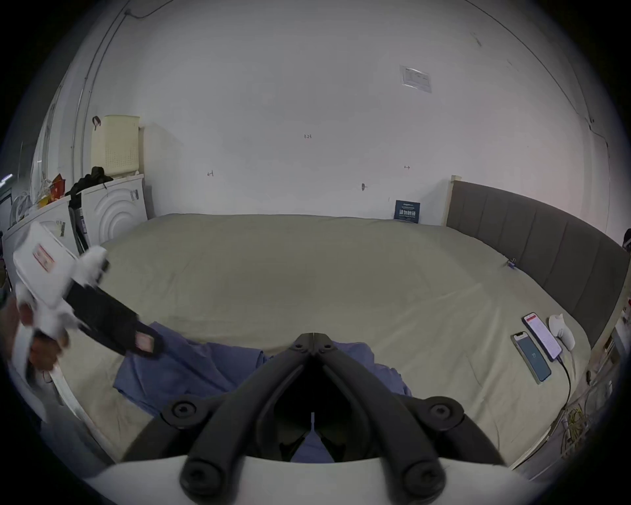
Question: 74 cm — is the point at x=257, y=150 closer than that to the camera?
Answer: Nope

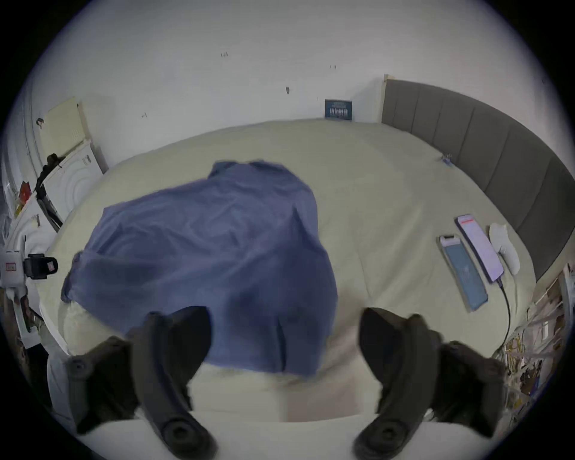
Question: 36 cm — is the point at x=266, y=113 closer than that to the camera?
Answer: Nope

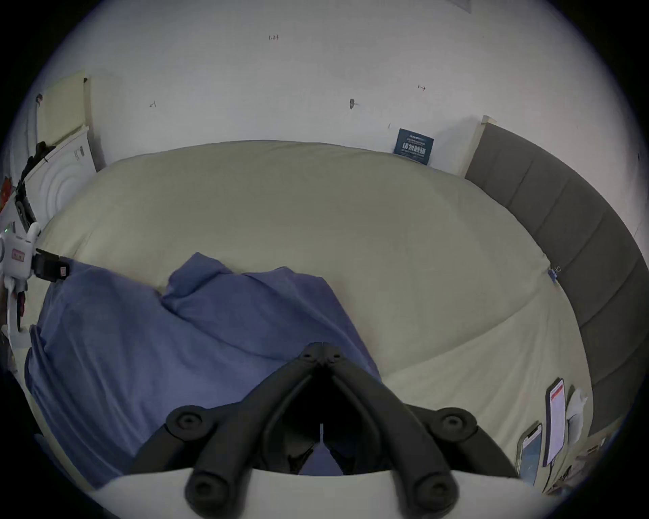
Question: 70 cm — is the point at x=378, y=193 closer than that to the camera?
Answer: Yep

